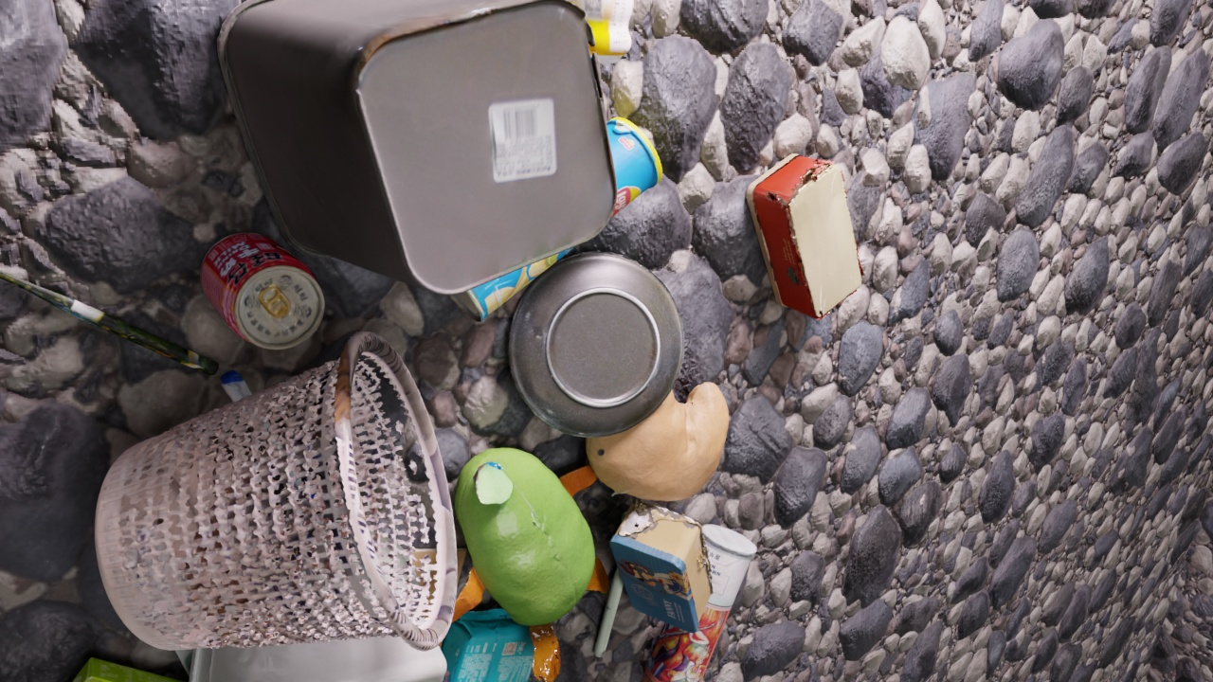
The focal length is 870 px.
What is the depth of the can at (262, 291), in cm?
62.2
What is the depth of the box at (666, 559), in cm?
95.5
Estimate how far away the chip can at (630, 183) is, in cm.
75.2
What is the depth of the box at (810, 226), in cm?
95.1
